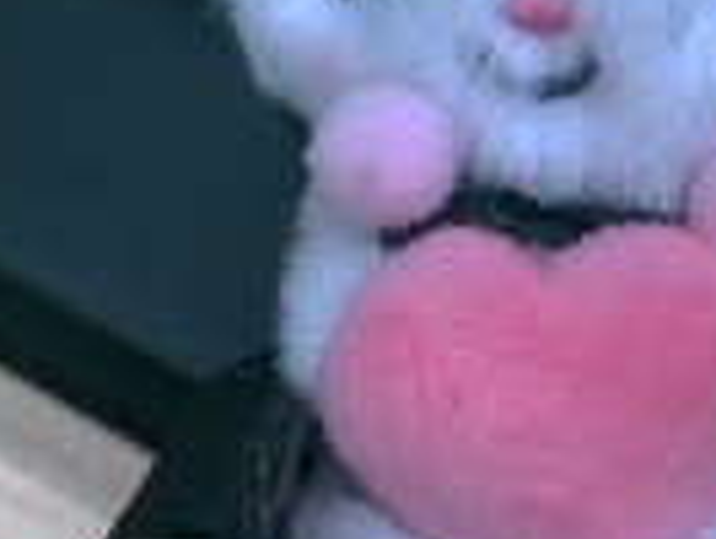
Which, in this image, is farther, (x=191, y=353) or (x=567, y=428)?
(x=191, y=353)

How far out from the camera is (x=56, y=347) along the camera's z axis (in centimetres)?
17.6

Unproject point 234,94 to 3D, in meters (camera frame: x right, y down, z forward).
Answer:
(-0.018, -0.026, 0.184)

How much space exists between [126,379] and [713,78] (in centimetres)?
11.9

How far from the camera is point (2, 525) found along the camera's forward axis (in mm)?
174

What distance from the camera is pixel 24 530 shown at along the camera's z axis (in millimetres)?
173

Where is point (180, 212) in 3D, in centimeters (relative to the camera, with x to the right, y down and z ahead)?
(-2.6, -0.8, 18.0)

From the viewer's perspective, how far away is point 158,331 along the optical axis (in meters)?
0.176

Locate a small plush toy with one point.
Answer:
(600,266)

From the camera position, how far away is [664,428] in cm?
6.6

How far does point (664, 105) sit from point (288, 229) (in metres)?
0.110

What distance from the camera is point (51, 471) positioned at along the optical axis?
17.5 centimetres

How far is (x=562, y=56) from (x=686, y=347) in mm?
19

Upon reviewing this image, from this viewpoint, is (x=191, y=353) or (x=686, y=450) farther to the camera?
(x=191, y=353)

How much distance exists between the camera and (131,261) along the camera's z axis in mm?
179

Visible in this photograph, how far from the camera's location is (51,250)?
0.181 meters

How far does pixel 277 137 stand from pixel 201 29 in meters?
0.020
